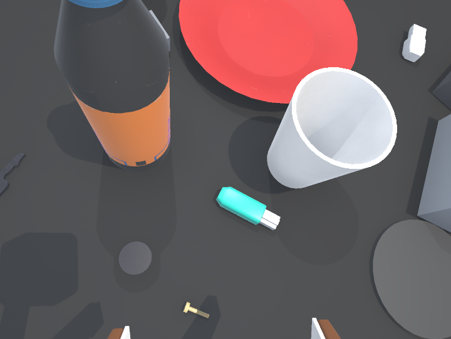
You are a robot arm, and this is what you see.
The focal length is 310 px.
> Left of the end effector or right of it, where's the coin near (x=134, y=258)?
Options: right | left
left
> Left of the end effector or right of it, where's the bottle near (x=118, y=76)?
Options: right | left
left
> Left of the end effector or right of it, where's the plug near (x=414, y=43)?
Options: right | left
right
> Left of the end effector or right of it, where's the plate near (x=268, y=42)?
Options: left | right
right
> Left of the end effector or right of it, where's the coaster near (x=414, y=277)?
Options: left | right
right
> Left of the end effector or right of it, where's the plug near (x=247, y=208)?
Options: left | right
right
